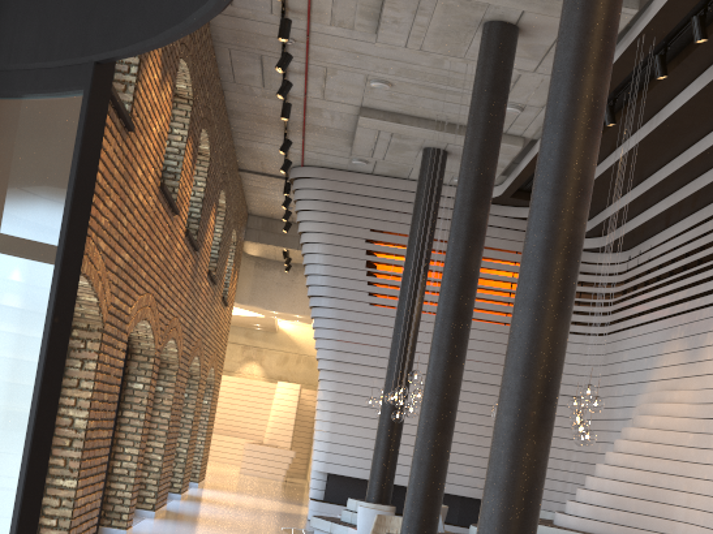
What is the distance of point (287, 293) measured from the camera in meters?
32.8

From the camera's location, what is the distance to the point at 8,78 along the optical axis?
3046 millimetres

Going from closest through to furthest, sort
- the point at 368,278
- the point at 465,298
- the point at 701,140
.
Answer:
the point at 465,298, the point at 701,140, the point at 368,278

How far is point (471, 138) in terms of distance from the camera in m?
11.8

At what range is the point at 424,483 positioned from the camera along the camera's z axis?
11292 millimetres

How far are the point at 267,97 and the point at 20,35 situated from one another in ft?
45.1

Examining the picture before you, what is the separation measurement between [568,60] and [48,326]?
5256 millimetres

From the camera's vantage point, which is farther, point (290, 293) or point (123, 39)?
point (290, 293)

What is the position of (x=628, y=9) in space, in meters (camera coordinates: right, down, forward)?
(2.56, -2.39, 11.12)

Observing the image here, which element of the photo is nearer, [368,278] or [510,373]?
[510,373]

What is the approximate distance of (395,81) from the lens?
15.0 metres

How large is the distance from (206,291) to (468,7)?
861cm

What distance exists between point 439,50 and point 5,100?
34.1 ft

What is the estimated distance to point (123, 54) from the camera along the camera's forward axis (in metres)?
2.74

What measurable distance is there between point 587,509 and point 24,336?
488 inches

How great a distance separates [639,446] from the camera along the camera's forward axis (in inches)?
565

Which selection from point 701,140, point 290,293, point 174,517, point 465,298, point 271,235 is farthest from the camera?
point 290,293

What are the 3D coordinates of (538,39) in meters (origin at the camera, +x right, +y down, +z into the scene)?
(1.90, -2.33, 12.28)

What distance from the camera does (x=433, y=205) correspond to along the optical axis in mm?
17158

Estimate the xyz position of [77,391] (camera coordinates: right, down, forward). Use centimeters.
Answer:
(-238, 107, 984)

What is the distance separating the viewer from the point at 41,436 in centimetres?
272

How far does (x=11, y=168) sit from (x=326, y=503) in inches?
691

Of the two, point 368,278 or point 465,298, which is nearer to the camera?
point 465,298
